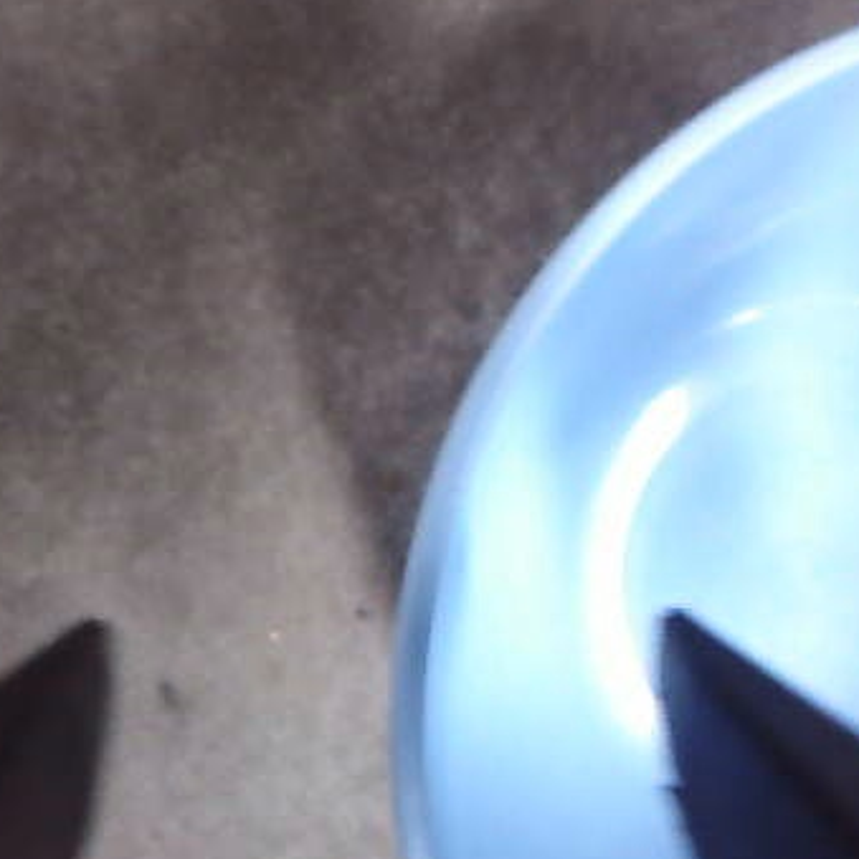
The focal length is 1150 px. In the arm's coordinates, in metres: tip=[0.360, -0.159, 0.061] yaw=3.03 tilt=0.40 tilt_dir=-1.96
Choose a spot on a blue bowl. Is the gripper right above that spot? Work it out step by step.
Blue bowl: at (832, 394)
Where the gripper would land: (395, 648)
Offset right in the picture ≈ 0.063 m
Offset up in the picture ≈ 0.027 m
Picture right, in the arm's axes = (cos(yaw), sin(yaw)) = (cos(3.03), sin(3.03)) = (-0.994, 0.111)
Picture up, in the arm's axes = (-sin(yaw), cos(yaw)) = (-0.111, -0.994)
Move = offset right × picture right + offset up × picture up = 0.063 × (-0.994, 0.111) + 0.027 × (-0.111, -0.994) = (-0.066, -0.020) m
New position = tip + move = (0.360, -0.159) + (-0.066, -0.020) = (0.294, -0.179) m
Length of the move = √((-0.066)² + (-0.020)²) = 0.069 m
Lined up (within 0.02 m)? 0.069 ≥ 0.02, so no
